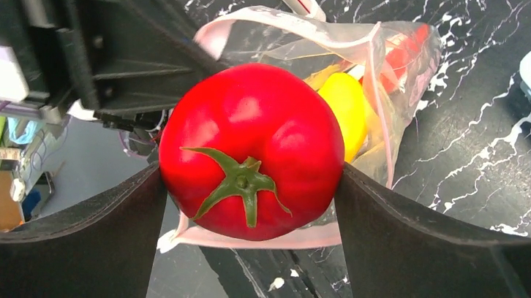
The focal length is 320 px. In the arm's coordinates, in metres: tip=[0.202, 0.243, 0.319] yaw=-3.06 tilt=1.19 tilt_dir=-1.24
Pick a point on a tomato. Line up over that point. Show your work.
Tomato: at (251, 152)
Spot straight below the gripper: (251, 166)
Error right in the picture ≈ 0.018 m
Error up in the picture ≈ 0.001 m
Picture right, in the arm's axes = (cos(yaw), sin(yaw)) = (cos(-3.06), sin(-3.06)) = (-0.997, -0.082)
Picture up, in the arm's axes = (-sin(yaw), cos(yaw)) = (0.082, -0.997)
Move = error right × picture right + error up × picture up = 0.018 × (-0.997, -0.082) + 0.001 × (0.082, -0.997) = (-0.018, -0.002) m
Goal = tip + move = (0.202, 0.243) + (-0.018, -0.002) = (0.184, 0.241) m
Length of the move = √((-0.018)² + (-0.002)²) = 0.018 m
Lined up before moving (within 0.02 m)? 0.018 < 0.02, so yes
